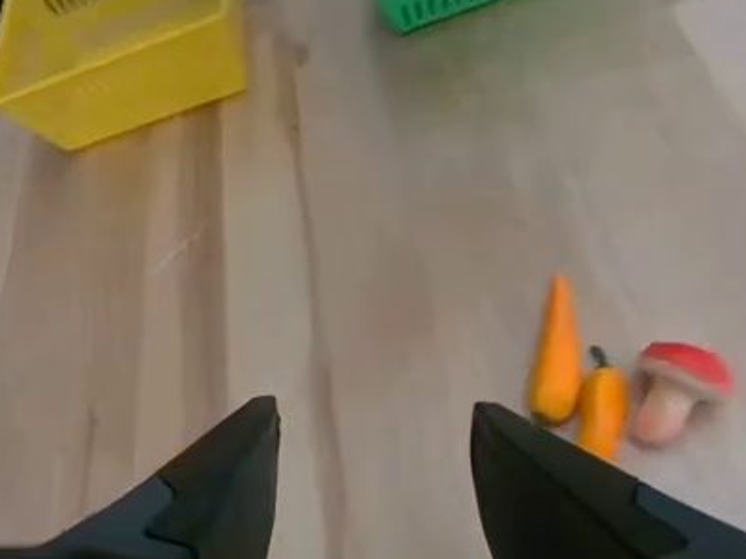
My fingers vs the red-capped mushroom at column 675, row 389: how far apart, left to right? Tell me briefly.
Answer: I'd say 10 cm to the right.
What forward advance puts the fingertips level with the red-capped mushroom at column 675, row 389? Tell me briefly.
Answer: It's 8 cm.
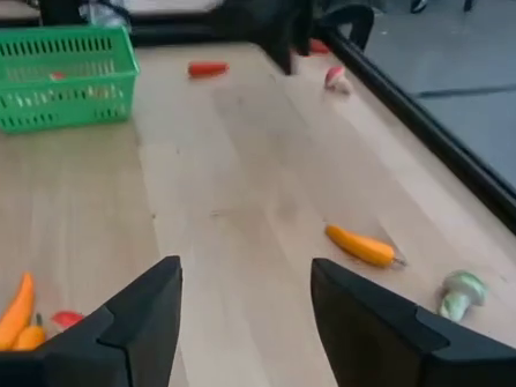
My fingers vs the orange carrot at column 361, row 245: how far apart, left to right? Tell me briefly.
Answer: I'd say 10 cm to the right.
What forward advance puts the fingertips level with the orange carrot at column 361, row 245? Tell me briefly.
Answer: It's 16 cm.
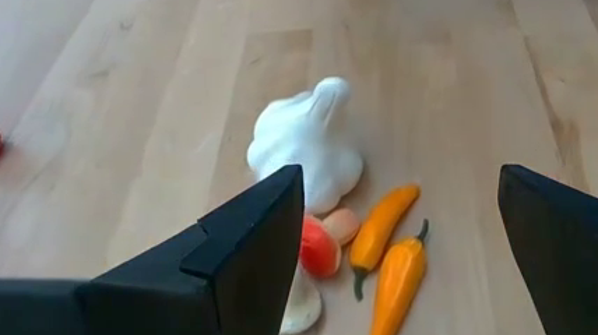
My fingers vs the larger garlic bulb at column 309, row 143: how far apart, left to right? Tell me briefly.
Answer: I'd say 3 cm to the left.
What forward advance puts the fingertips level with the larger garlic bulb at column 309, row 143? Tell me briefly.
Answer: It's 9 cm.
